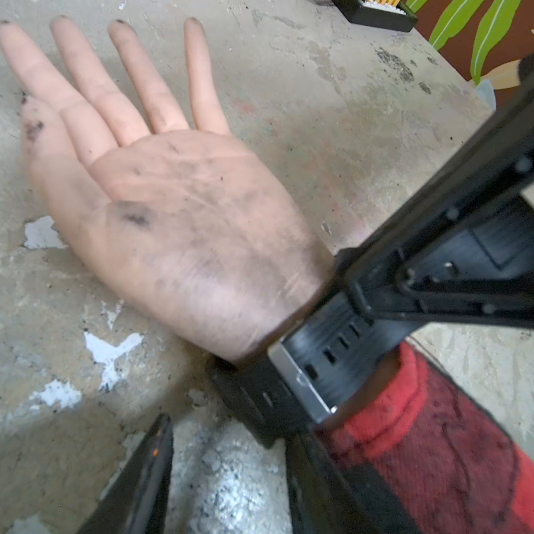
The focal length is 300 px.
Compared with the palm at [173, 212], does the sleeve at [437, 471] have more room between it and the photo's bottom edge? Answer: No.
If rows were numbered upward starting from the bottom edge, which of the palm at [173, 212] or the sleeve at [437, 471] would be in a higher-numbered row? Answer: The palm.
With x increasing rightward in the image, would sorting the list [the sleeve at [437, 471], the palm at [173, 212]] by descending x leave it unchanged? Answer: Yes.
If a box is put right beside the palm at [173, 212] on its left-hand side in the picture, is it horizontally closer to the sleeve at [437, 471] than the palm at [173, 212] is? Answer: No.
